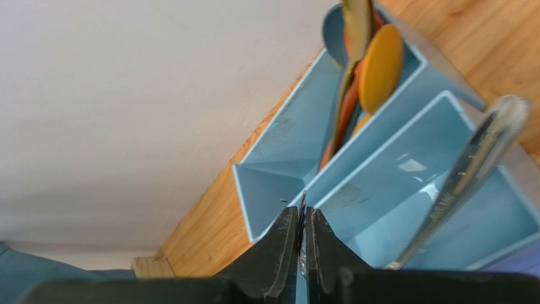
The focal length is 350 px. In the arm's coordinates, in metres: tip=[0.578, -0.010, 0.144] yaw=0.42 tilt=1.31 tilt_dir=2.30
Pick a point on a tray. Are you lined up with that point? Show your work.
Tray: at (283, 147)
Going straight down, the gripper lands at: (440, 237)
Gap right in the picture ~ -0.103 m
Gap up in the picture ~ 0.081 m
Picture right, in the arm's axes = (cos(yaw), sin(yaw)) = (cos(0.42), sin(0.42)) = (0.913, 0.408)
Picture up, in the arm's axes = (-sin(yaw), cos(yaw)) = (-0.408, 0.913)
Move = gap right * picture right + gap up * picture up = -0.103 * (0.913, 0.408) + 0.081 * (-0.408, 0.913) = (-0.127, 0.032) m
Target = tip + move = (0.578, -0.010) + (-0.127, 0.032) = (0.451, 0.022) m
Distance to move = sqrt((-0.127)**2 + 0.032**2) = 0.131 m
Lined up (within 0.02 m)? 0.131 >= 0.02, so no
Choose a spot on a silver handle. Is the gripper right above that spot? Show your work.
Silver handle: at (461, 176)
Going straight down, the gripper lands at: (440, 237)
Gap right in the picture ~ 0.053 m
Gap up in the picture ~ 0.015 m
Picture right, in the arm's axes = (cos(yaw), sin(yaw)) = (cos(0.42), sin(0.42)) = (0.913, 0.408)
Picture up, in the arm's axes = (-sin(yaw), cos(yaw)) = (-0.408, 0.913)
Move = gap right * picture right + gap up * picture up = 0.053 * (0.913, 0.408) + 0.015 * (-0.408, 0.913) = (0.042, 0.035) m
Target = tip + move = (0.578, -0.010) + (0.042, 0.035) = (0.620, 0.025) m
Distance to move = sqrt(0.042**2 + 0.035**2) = 0.055 m
Lined up (within 0.02 m)? 0.055 >= 0.02, so no
